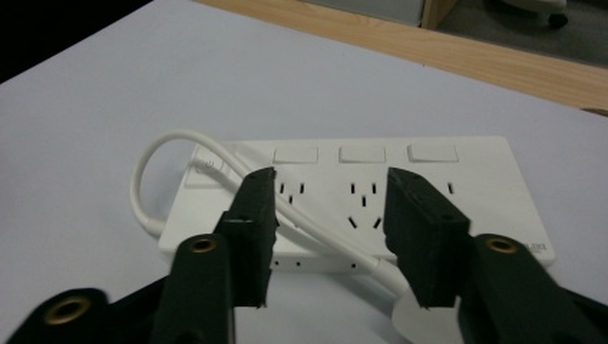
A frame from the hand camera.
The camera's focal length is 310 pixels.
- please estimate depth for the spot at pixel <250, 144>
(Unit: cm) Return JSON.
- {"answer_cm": 22.2}
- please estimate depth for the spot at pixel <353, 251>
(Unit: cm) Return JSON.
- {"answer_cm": 15.4}
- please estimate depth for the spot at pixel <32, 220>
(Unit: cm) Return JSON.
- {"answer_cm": 23.5}
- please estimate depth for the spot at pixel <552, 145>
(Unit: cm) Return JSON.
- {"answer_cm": 22.1}
